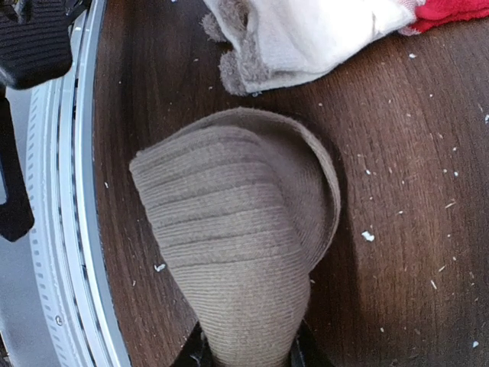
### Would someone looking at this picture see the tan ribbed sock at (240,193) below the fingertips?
no

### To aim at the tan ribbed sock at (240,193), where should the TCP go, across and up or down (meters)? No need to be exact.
left: 0.00 and up: 0.06

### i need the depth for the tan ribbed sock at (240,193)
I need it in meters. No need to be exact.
0.06

